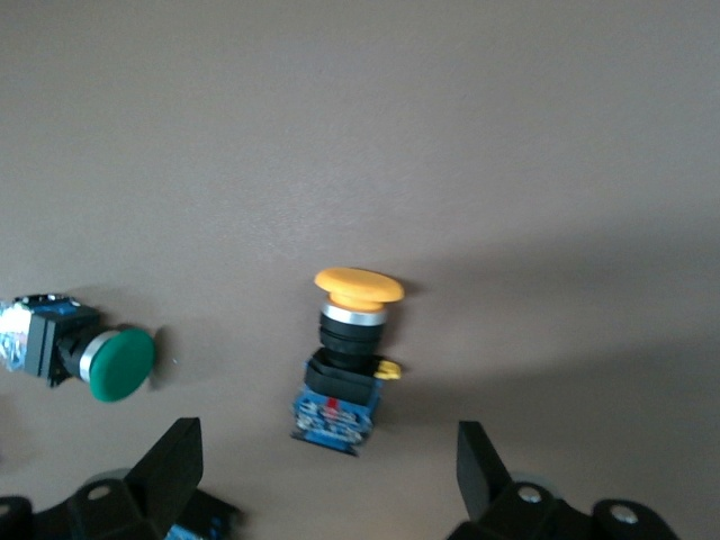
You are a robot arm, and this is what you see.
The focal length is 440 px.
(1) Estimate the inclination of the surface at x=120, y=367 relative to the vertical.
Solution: 10°
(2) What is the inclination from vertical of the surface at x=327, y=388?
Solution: 83°
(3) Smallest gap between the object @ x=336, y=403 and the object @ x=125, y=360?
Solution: 3.6 inches
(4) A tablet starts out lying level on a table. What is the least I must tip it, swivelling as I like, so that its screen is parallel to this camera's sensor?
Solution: 13°
